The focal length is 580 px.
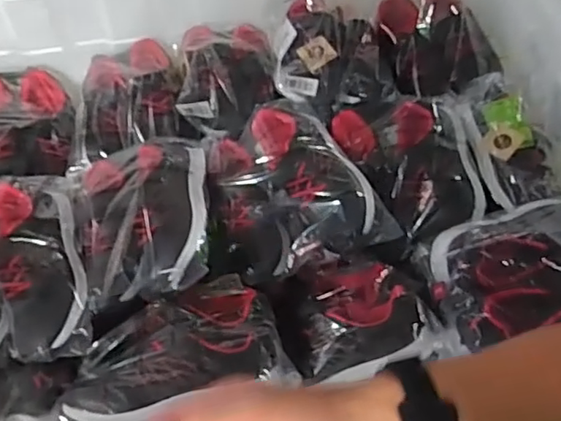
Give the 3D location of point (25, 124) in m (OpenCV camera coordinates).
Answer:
(-0.376, -0.125, 0.865)

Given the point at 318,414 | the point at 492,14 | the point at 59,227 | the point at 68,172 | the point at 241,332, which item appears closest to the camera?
the point at 318,414

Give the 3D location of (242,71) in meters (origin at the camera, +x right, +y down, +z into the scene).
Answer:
(-0.058, -0.213, 0.913)

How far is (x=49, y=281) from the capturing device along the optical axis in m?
0.663

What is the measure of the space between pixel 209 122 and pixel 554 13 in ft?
1.677

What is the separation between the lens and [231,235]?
2.418 feet

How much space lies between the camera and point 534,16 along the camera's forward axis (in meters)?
0.866

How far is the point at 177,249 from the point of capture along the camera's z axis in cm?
66.5

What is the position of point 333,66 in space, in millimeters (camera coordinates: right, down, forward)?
(74, -200, 831)

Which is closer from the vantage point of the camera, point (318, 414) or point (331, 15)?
point (318, 414)

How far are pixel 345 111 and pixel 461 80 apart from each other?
0.188m

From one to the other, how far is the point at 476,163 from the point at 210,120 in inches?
14.67

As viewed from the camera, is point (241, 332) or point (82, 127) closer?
point (241, 332)

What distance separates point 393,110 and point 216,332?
1.371ft

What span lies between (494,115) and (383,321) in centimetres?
34.0

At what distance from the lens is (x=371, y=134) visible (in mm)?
815

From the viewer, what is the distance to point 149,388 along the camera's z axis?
1.944 feet

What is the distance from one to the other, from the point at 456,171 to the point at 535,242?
0.159 meters

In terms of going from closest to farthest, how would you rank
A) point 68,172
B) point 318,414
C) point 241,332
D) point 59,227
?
point 318,414
point 241,332
point 59,227
point 68,172

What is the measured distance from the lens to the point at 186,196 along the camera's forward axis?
2.356ft

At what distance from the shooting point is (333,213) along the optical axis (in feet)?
2.326

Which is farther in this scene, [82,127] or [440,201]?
[82,127]

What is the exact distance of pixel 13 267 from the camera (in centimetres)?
67.0
